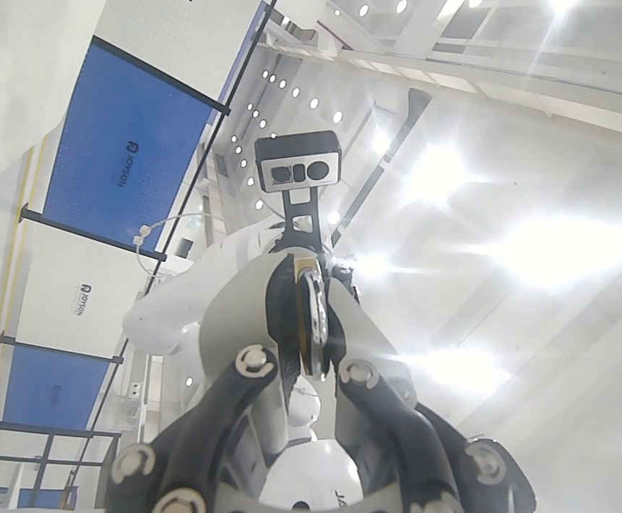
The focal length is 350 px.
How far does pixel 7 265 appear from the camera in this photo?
2.961m

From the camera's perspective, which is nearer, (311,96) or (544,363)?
(544,363)

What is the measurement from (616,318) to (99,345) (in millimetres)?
5680

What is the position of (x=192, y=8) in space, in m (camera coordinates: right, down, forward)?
(-0.818, -1.713, 2.488)

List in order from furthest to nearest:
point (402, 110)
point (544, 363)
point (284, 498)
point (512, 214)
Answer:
point (402, 110) → point (512, 214) → point (544, 363) → point (284, 498)

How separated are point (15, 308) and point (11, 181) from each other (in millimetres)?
1492

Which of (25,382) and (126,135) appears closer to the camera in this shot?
(126,135)

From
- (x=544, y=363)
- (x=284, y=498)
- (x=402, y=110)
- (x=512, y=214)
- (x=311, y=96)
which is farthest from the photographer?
(x=311, y=96)

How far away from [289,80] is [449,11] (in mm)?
3537

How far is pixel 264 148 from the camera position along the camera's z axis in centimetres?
27.5

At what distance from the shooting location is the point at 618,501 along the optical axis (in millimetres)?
3035

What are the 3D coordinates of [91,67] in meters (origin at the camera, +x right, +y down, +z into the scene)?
(-1.562, -1.345, 2.518)

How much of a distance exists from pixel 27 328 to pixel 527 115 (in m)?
6.366

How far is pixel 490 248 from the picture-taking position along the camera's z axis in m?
4.565

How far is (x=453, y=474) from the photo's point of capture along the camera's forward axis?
66mm

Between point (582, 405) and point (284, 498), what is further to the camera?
point (582, 405)

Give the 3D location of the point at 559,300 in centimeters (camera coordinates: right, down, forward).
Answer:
(293.8, 50.5, 394.6)

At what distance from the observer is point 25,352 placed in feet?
11.330

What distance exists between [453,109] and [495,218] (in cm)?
190.8

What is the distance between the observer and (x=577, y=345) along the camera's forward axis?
3791 millimetres

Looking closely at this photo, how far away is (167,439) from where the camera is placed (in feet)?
0.246

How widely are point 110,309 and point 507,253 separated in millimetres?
4715

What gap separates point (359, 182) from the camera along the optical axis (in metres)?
6.338
